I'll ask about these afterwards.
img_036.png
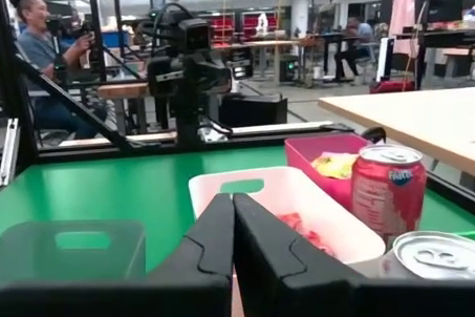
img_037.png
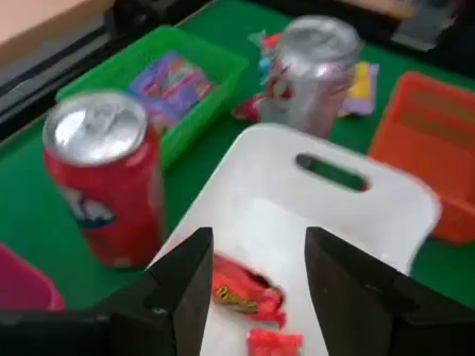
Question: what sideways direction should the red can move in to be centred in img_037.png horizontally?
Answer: right

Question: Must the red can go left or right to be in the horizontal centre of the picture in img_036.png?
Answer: left

